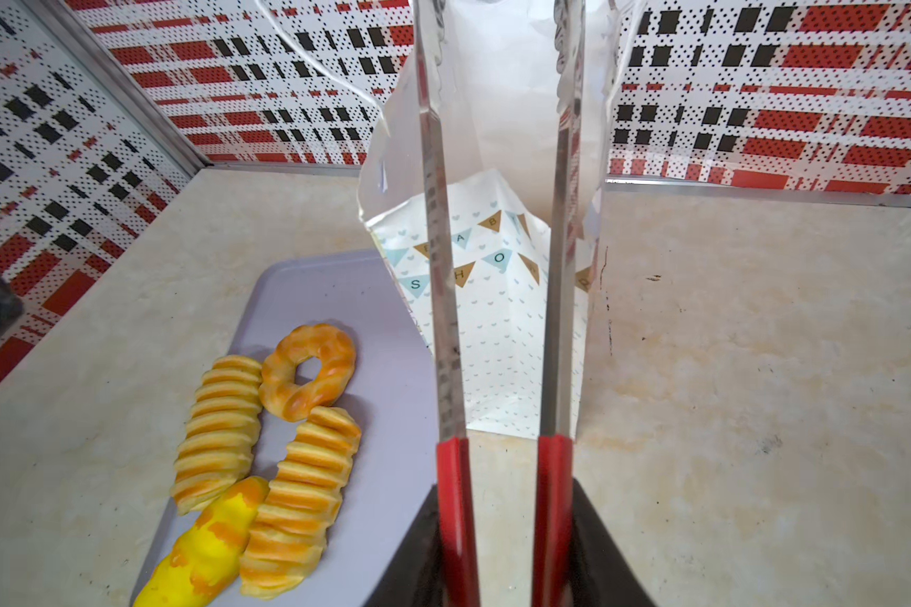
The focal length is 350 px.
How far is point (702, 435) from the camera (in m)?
0.32
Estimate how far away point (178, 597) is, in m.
0.28
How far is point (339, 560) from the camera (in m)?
0.31
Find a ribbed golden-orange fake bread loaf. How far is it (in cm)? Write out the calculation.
Location: (299, 508)
Opposite edges: (269, 491), (334, 519)
Size in pixels = sqrt((334 - 269)**2 + (519 - 491)**2) = 71 px
Actual size ~ 6.1 cm
Depth = focal length * actual size / size in pixels = 350 * 6.1 / 71 = 30.1 cm
